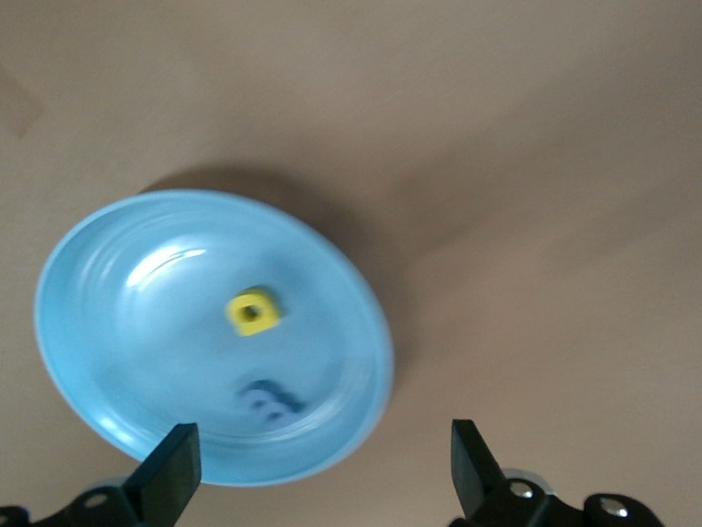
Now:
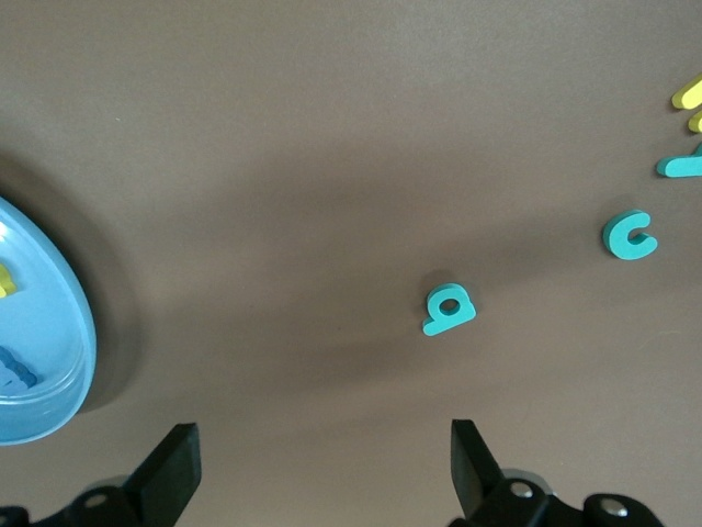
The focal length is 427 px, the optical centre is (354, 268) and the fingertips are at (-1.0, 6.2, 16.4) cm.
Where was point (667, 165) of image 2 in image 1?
out of view
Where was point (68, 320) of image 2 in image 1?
[334, 339]
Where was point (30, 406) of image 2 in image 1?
[300, 437]
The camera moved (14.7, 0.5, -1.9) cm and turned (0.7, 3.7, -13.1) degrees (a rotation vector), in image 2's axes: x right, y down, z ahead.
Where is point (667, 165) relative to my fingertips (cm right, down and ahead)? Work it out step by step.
In image 1: out of view, so can't triangulate
Depth: about 20.0 cm
Right of the camera: about 14.9 cm
Down from the camera: about -4.9 cm
Offset = (right, down, depth) - fingertips = (14.9, -4.9, 20.0) - (-1.0, 6.2, 16.4) = (15.9, -11.1, 3.6) cm
Between the fingers? no
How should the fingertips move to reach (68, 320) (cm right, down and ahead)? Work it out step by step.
In image 1: (334, 339)
Lens distortion: small
With the camera's turn undone = (334, 339) rotated by (-0.7, -3.7, 13.1) degrees = (290, 335)
Parallax in x = 290 - 68 = 222 px
Pixels from centre = 290 - 354 = -64 px
Depth = (focal length * move right - pixels from centre * move ahead) / parallax = (427 * 14.7 - (-64) * (-1.9)) / 222 = (6276.9 - 121.6) / 222 = 6155.3 / 222 = 27.7 cm
Right of the camera: about -18.8 cm
Down from the camera: about 3.4 cm
Offset = (right, down, depth) - fingertips = (-18.8, 3.4, 27.7) - (-1.0, 6.2, 16.4) = (-17.8, -2.8, 11.3) cm
Between the fingers? no
